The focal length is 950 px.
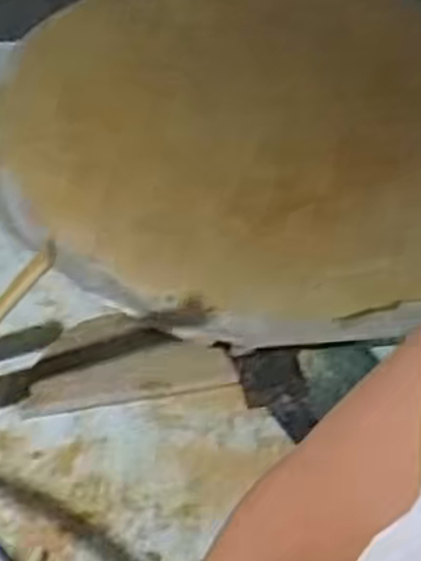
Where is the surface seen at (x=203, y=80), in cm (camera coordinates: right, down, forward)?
(-0.8, -23.7, 112.4)

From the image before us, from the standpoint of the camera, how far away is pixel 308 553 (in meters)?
0.405

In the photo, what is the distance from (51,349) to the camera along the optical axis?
0.948m

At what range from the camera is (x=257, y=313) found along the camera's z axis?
0.971 m

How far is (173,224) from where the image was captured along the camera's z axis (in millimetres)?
1014

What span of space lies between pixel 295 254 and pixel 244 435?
20.7 cm

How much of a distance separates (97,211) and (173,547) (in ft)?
1.184

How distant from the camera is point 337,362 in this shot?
946mm

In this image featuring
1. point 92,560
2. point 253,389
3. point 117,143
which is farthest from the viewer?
point 117,143

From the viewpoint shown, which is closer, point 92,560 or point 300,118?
point 92,560

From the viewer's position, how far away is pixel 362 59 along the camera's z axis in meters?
1.199

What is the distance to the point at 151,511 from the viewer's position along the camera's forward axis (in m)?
0.851

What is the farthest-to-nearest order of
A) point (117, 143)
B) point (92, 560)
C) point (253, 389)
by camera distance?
point (117, 143) → point (253, 389) → point (92, 560)

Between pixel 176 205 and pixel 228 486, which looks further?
pixel 176 205

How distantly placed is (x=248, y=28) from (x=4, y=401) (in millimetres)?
565

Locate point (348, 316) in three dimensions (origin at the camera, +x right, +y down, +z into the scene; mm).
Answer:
(139, 36, 973)

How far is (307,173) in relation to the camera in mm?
1063

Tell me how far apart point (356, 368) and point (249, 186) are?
237 mm

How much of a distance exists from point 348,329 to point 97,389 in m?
0.256

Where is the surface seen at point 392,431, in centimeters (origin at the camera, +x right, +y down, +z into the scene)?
(7.5, 6.2, 39.8)

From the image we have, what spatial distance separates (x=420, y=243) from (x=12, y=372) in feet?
1.454

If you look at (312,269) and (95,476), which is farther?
(312,269)

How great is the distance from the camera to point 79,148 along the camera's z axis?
1048 mm
